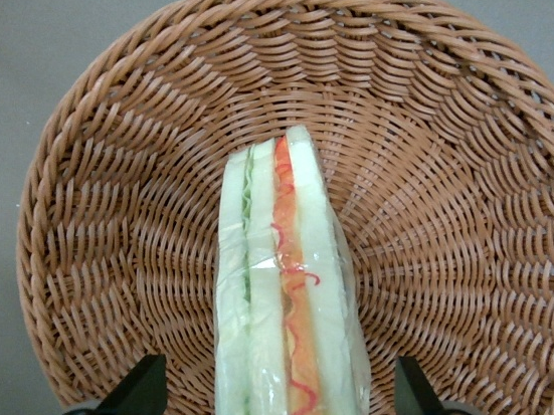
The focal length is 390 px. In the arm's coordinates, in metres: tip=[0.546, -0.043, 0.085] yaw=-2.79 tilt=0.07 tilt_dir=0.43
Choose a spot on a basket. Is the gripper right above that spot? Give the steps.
Basket: at (472, 204)
Where the gripper would land: (283, 362)
Gap right in the image: about 0.098 m
Gap up in the image: about 0.060 m
Image right, in the arm's axes = (cos(yaw), sin(yaw)) = (cos(-2.79), sin(-2.79)) = (-0.939, -0.344)
Image up, in the arm's axes = (-sin(yaw), cos(yaw)) = (0.344, -0.939)
Move = gap right * image right + gap up * image up = 0.098 * (-0.939, -0.344) + 0.060 * (0.344, -0.939) = (-0.071, -0.090) m
Goal = tip + move = (0.546, -0.043) + (-0.071, -0.090) = (0.475, -0.133) m
Length of the move = sqrt((-0.071)^2 + (-0.090)^2) = 0.115 m
Lined up (within 0.02 m)? 0.115 >= 0.02, so no
